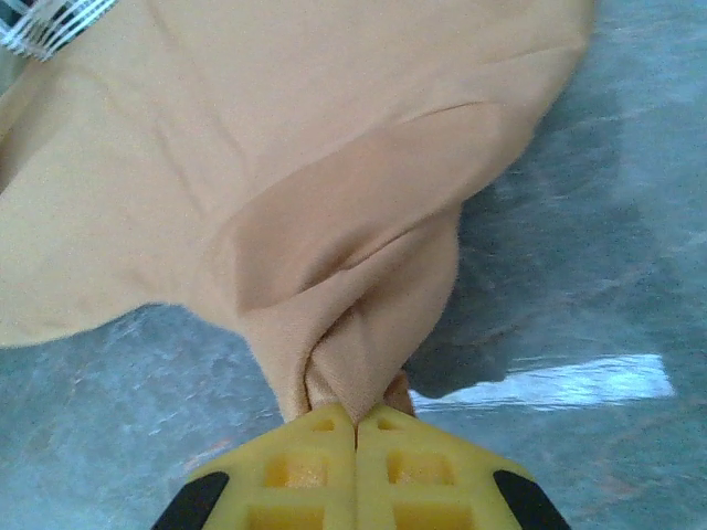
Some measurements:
What's the distance between the surface at 138,236 and the surface at 418,211? Measure in inches. No need to be exact. Leave out the unit.
=> 6
Can you tell how far the surface at 488,244 is from the camera? Measure in inches. No need to be exact. Leave out the unit.
=> 6
How far is the cloth at 354,332 from me, looking through this camera? Measure in inches. No need to be exact. Leave out the unit.
=> 4
